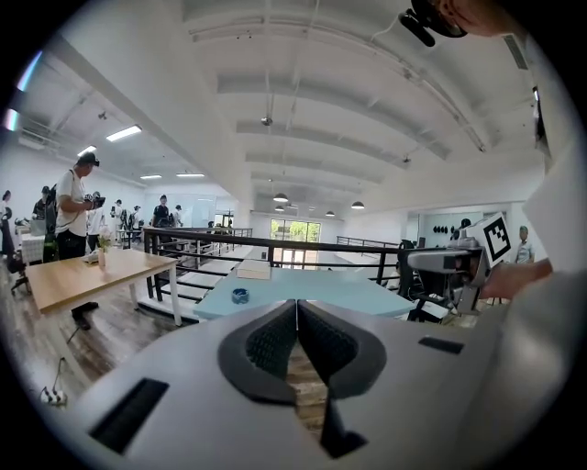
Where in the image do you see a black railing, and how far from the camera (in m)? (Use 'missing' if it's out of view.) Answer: column 212, row 240, 1.27 m
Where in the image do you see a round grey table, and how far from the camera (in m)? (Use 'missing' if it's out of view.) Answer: missing
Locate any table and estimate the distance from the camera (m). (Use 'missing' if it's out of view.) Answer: column 358, row 295, 0.80 m
